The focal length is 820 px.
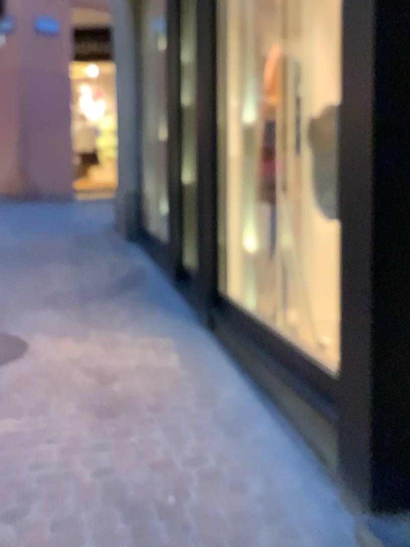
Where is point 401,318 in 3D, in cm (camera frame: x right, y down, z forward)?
(55, 12, 237)

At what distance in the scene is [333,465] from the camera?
8.93 ft

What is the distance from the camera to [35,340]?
437 cm

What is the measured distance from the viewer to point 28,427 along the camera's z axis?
3.19 meters

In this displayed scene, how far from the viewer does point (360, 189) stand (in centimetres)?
229

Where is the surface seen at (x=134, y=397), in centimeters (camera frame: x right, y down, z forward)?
(-30, 53, 351)

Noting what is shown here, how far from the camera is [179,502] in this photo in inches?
102

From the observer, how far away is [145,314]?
4.87 meters

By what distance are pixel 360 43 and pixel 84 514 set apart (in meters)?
1.61

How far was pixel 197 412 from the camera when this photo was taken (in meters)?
3.34

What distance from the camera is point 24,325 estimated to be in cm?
468

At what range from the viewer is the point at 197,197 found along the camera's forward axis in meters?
4.58

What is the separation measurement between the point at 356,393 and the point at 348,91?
86 centimetres

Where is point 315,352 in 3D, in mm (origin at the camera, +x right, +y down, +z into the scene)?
(435, 310, 3325)
